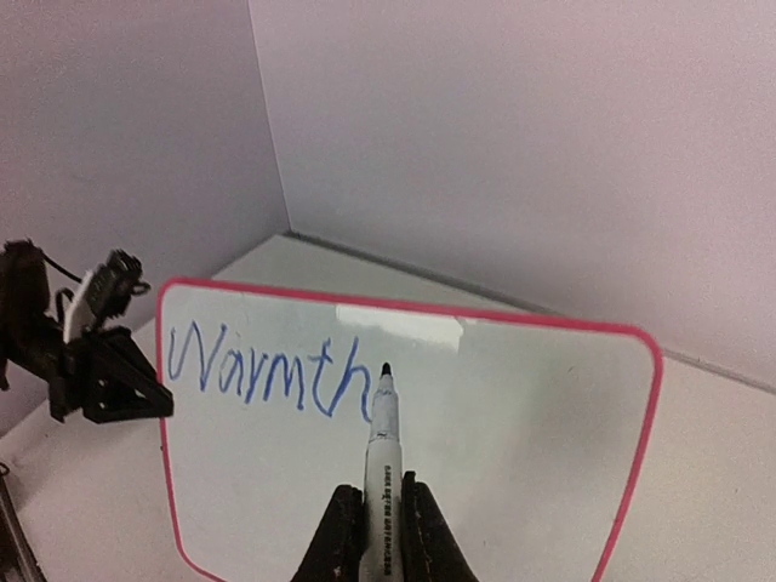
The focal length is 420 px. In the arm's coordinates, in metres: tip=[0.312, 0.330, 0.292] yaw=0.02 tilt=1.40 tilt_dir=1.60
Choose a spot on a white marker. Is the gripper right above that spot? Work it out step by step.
White marker: at (384, 449)
Spot straight below the gripper: (387, 500)
Offset right in the picture ≈ 0.000 m
Offset up in the picture ≈ 0.014 m
Picture right, in the arm's axes = (cos(yaw), sin(yaw)) = (cos(0.02), sin(0.02)) = (1.000, 0.020)
Picture up, in the arm's axes = (-sin(yaw), cos(yaw)) = (-0.020, 1.000)
Move = offset right × picture right + offset up × picture up = 0.000 × (1.000, 0.020) + 0.014 × (-0.020, 1.000) = (0.000, 0.014) m
Target = tip + move = (0.312, 0.330) + (0.000, 0.014) = (0.312, 0.344) m
Distance to move = √(0.000² + 0.014²) = 0.014 m
Lined up (within 0.02 m)? 0.014 < 0.02, so yes
